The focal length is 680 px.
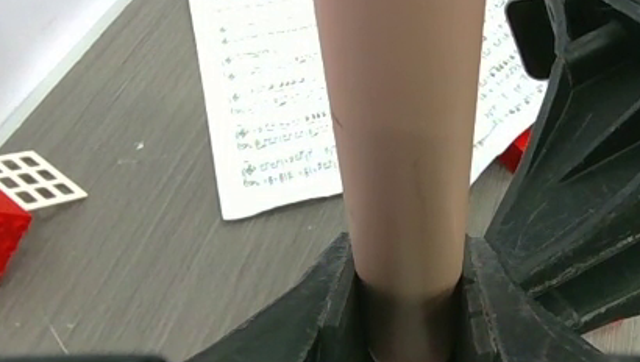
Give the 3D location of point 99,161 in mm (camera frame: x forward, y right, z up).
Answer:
(555, -169, 16)

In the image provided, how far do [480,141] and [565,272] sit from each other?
0.344 meters

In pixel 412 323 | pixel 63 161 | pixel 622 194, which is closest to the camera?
pixel 412 323

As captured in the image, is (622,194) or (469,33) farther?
(622,194)

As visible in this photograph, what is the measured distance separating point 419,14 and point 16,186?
0.509 meters

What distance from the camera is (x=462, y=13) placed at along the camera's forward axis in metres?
0.075

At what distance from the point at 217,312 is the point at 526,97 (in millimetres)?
268

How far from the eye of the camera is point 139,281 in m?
0.484

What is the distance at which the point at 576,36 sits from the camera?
20.5cm

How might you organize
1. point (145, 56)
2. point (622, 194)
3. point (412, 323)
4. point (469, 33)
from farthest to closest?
point (145, 56) → point (622, 194) → point (412, 323) → point (469, 33)

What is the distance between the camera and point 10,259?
0.509 meters

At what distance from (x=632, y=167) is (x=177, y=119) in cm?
46.0

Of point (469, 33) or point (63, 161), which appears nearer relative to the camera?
point (469, 33)

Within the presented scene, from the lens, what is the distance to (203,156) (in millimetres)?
545

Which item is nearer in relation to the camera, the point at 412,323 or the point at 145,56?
the point at 412,323

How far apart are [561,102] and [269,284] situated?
0.314 m

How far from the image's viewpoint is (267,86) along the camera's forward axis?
58.4cm

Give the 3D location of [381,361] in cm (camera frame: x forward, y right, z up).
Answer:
(13.7, 1.3, -3.6)

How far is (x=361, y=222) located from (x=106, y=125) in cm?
50.8

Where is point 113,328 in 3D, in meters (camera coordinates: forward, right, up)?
(0.464, -0.132, -0.096)

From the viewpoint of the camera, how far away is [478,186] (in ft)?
1.622

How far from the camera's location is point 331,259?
0.411ft

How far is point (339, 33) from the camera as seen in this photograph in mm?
78
